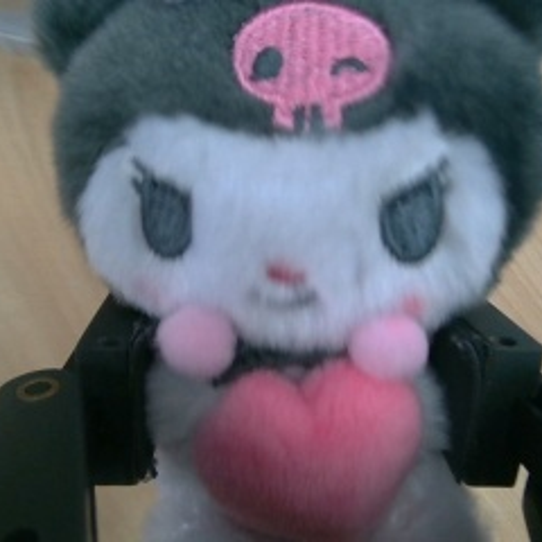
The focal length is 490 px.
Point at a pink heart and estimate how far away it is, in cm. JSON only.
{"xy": [306, 446], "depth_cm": 6.8}
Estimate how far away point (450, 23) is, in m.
0.066
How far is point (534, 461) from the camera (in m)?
0.070
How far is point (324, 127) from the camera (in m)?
0.066
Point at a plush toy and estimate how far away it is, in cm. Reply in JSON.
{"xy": [306, 141], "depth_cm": 6.7}
